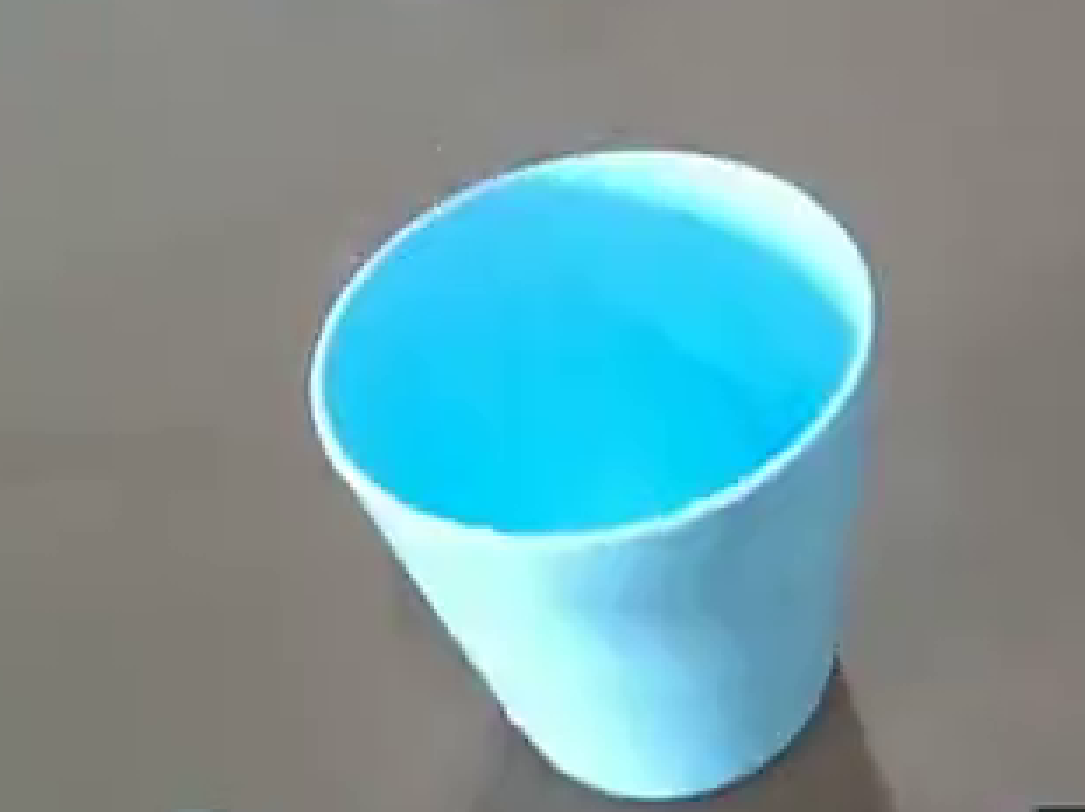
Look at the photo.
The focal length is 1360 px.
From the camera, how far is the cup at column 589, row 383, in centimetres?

roughly 23.0 centimeters

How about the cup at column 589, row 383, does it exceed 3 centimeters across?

yes

